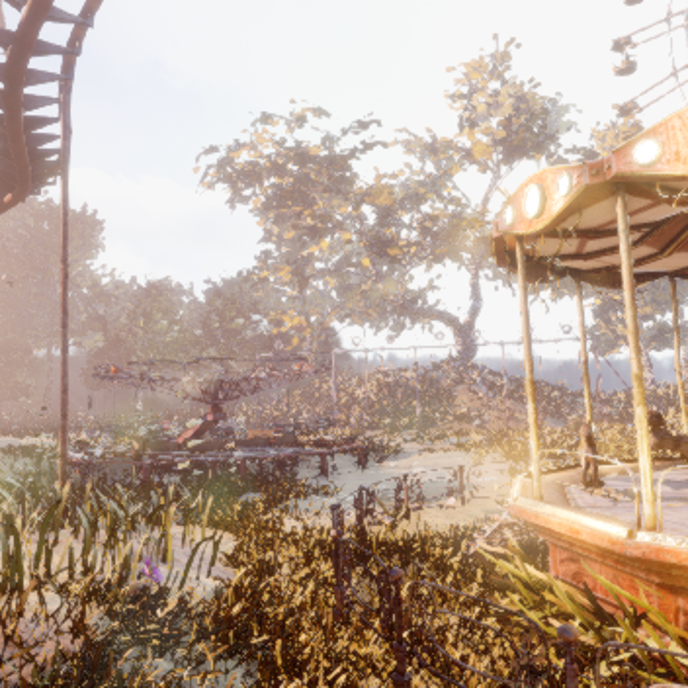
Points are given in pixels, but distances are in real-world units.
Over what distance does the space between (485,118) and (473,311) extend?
65.0ft

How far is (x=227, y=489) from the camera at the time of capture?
725 inches

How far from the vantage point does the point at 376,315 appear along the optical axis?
2605 inches

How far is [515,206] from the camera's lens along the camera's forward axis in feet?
25.1

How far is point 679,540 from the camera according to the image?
567cm

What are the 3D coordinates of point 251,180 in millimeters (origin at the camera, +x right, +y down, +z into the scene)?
(-7805, -13522, 50920)

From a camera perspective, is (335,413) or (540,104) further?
(540,104)

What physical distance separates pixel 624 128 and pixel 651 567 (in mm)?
82258

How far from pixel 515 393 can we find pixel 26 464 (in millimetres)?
37604

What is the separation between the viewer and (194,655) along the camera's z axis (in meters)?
6.15

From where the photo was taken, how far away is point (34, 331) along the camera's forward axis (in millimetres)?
72149

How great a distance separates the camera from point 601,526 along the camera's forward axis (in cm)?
635

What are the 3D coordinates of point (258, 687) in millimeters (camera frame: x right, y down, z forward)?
(-881, 3459, 6368)

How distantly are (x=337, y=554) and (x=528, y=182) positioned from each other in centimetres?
521

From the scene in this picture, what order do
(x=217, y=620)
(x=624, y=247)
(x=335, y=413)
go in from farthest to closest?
(x=335, y=413) > (x=217, y=620) > (x=624, y=247)

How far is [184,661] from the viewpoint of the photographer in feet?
21.1

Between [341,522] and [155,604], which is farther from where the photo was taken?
[341,522]

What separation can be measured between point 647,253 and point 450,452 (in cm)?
1818

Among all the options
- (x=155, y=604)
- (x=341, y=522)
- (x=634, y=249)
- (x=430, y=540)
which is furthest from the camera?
(x=430, y=540)

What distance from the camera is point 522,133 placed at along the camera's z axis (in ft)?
192

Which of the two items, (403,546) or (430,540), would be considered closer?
(403,546)

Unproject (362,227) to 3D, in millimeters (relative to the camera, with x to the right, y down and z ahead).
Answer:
(1530, -10767, 57558)

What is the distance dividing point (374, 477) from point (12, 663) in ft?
54.6
